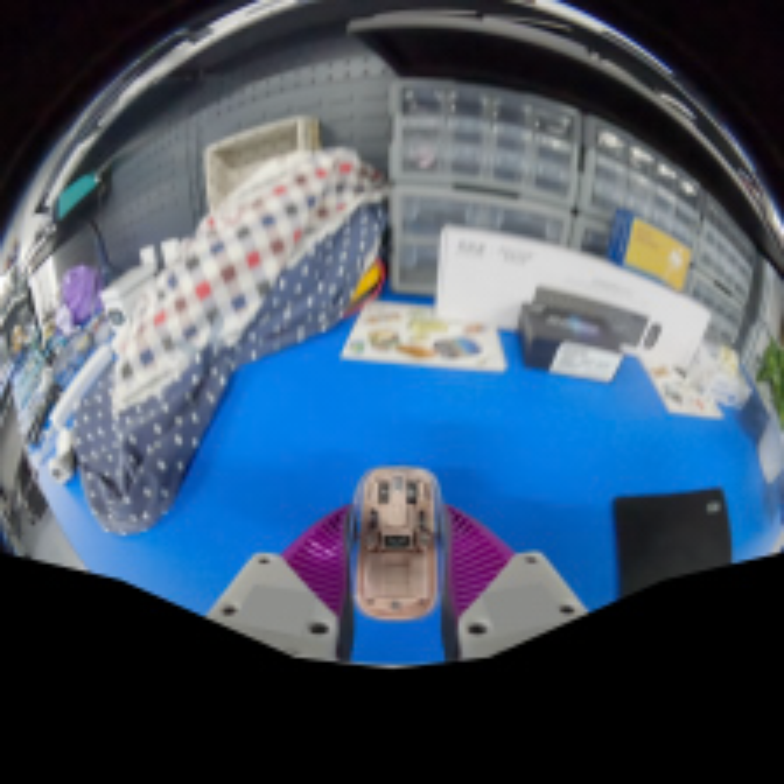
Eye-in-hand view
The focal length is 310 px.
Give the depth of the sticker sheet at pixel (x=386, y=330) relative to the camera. 17.3 in
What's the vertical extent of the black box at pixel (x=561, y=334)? 2.7 in
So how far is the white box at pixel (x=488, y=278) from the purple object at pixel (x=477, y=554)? 15.1 in
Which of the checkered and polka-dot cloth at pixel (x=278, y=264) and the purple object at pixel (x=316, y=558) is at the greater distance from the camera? the checkered and polka-dot cloth
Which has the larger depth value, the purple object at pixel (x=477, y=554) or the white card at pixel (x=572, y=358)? the white card
